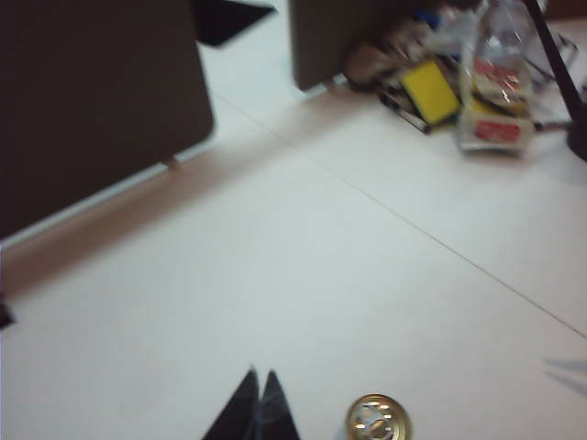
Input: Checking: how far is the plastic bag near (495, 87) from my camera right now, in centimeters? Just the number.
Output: 72.4
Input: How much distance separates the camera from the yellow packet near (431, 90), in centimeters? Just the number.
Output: 79.6
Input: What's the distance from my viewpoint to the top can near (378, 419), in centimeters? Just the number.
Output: 34.3
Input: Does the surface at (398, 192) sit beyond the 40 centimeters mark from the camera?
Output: Yes
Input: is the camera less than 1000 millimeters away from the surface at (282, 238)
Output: Yes
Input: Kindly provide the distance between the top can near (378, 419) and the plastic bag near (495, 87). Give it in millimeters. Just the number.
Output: 613
